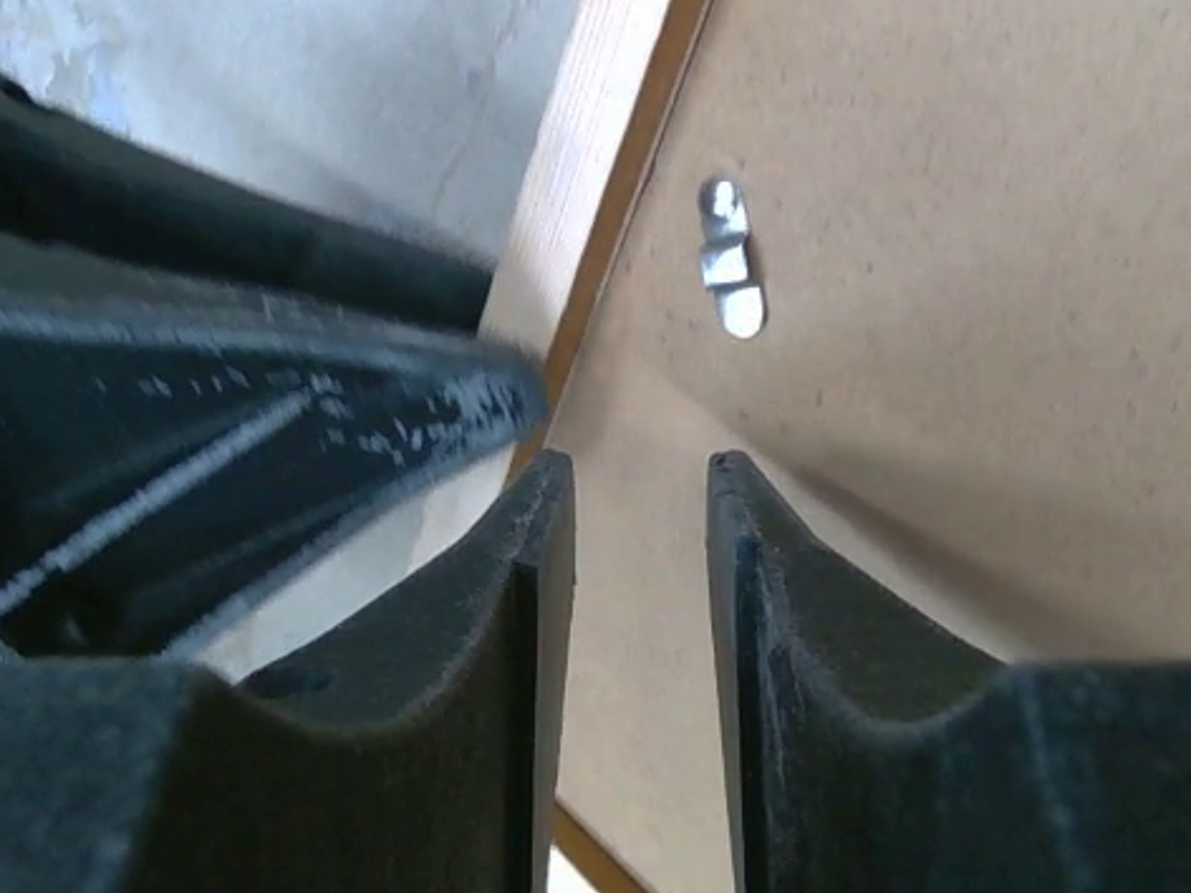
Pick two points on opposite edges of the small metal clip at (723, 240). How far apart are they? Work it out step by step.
Actual span ≈ 2.3 cm
Opposite edges: (712, 181), (743, 336)
Apparent span = √((743 − 712)² + (336 − 181)²) = 158 px
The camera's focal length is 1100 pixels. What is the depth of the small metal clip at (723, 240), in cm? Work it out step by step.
Distance from the camera = focal length × actual span / apparent span = 1100 × 2.3 / 158 = 16.0 cm
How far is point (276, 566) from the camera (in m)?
0.159
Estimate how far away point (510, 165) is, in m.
0.194
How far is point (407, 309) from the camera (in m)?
0.182
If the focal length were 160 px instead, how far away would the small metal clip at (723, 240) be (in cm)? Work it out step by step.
Distance from the camera = focal length × actual span / apparent span = 160 × 2.3 / 158 = 2.3 cm
